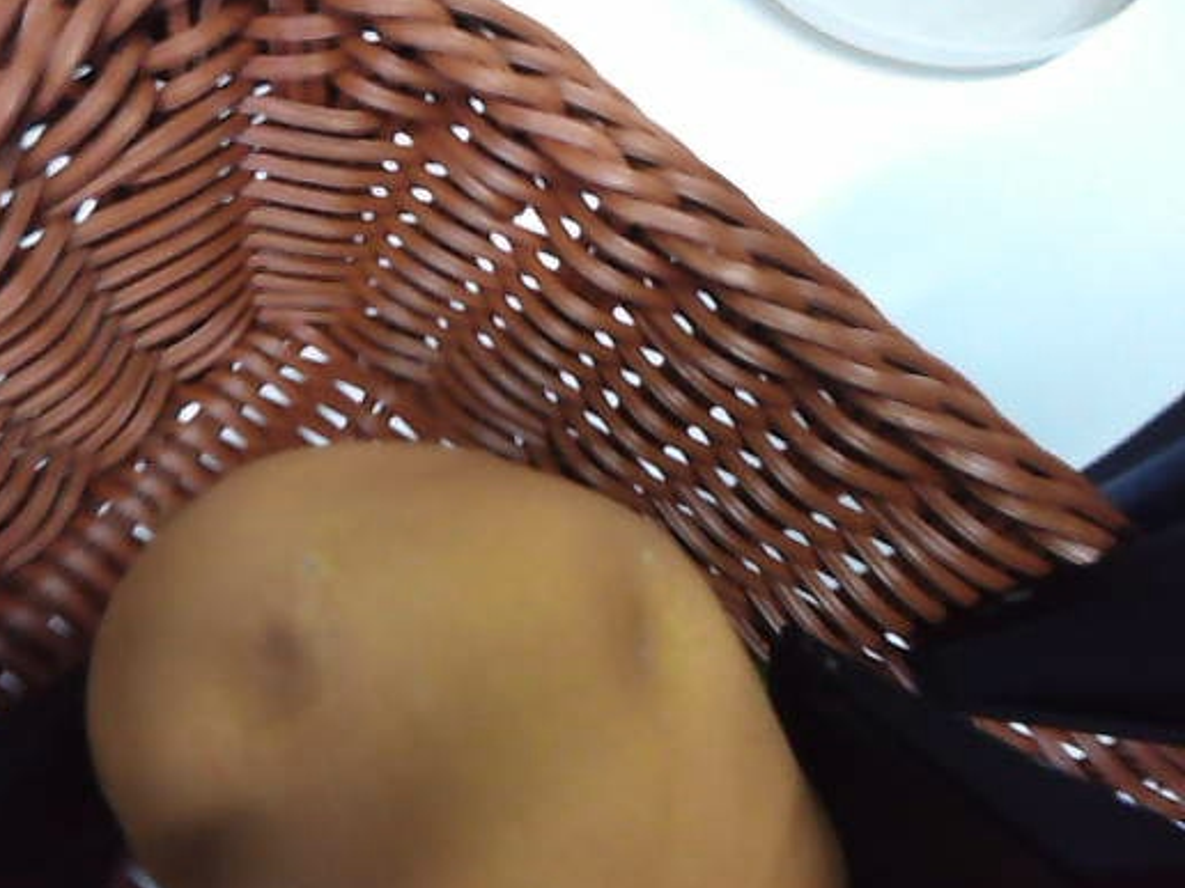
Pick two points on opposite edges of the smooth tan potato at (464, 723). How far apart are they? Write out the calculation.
Actual span ≈ 6.4 cm
Opposite edges: (88, 723), (779, 723)
Apparent span = 779 − 88 = 691 px
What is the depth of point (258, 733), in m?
0.081
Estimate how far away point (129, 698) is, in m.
0.089
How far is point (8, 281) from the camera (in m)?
0.220
